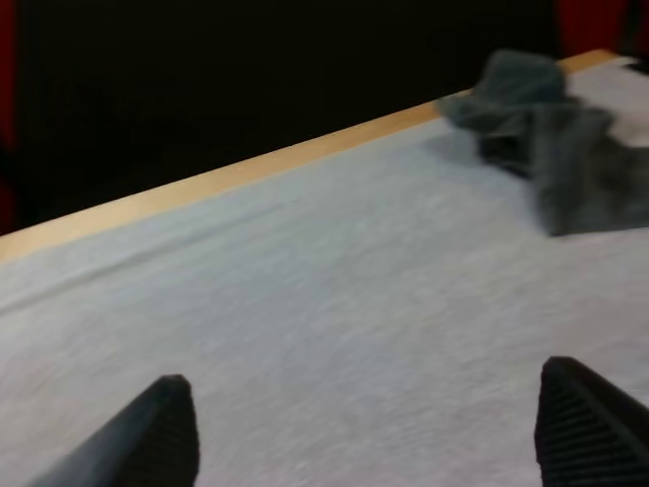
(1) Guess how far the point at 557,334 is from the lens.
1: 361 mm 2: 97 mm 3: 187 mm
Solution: 1
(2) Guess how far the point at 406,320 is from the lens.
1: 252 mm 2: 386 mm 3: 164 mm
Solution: 2
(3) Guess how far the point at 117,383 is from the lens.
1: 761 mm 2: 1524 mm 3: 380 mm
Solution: 3
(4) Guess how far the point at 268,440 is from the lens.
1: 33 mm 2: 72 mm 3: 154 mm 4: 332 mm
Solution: 4
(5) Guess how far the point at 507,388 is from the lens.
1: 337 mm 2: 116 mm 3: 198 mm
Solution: 1
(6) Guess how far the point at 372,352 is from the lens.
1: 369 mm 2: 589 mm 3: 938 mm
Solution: 1
